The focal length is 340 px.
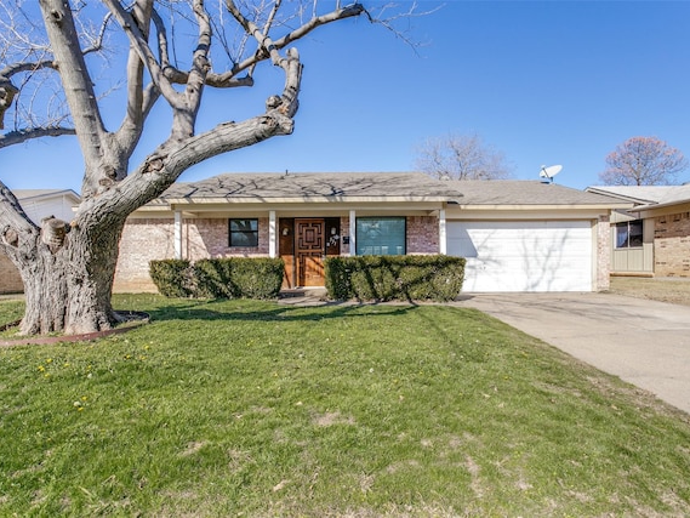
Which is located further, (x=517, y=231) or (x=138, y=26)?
(x=517, y=231)

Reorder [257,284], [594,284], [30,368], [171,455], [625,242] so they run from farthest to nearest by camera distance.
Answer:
[625,242] > [594,284] > [257,284] > [30,368] > [171,455]

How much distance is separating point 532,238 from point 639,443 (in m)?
9.75

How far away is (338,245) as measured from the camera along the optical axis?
10991 mm

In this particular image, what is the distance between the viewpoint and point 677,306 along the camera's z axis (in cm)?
794

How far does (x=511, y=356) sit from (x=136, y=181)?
5.06 meters

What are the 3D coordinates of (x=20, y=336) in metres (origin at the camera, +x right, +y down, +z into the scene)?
(-4.13, 0.99, 4.32)

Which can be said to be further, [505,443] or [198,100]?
[198,100]

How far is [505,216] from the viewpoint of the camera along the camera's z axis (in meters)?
10.9

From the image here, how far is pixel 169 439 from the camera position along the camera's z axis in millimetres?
2164

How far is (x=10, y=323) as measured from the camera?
195 inches

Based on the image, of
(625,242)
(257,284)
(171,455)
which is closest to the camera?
(171,455)

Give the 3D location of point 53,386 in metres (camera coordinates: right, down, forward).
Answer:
(-2.49, 1.09, 2.91)

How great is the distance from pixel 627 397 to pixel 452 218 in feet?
27.2

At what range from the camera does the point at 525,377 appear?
3.36 metres

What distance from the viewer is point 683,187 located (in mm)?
16405

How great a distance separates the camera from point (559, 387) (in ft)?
10.4

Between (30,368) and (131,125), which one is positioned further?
(131,125)

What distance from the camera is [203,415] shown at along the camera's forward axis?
8.16ft

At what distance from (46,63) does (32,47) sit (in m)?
0.90

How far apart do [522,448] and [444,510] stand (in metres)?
0.80

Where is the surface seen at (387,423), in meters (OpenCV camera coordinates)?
(0.30, 1.17, 2.42)

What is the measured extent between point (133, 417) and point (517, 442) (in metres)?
2.63
